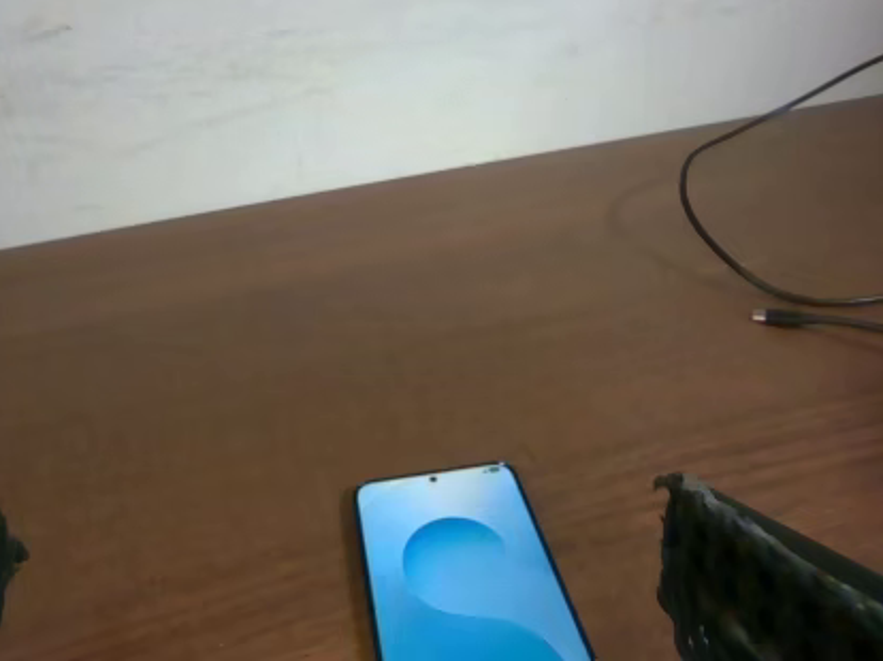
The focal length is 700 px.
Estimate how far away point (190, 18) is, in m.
0.539
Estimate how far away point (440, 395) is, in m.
0.378
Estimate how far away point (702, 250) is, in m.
0.489
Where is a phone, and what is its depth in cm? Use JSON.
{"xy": [470, 604], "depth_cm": 26.7}
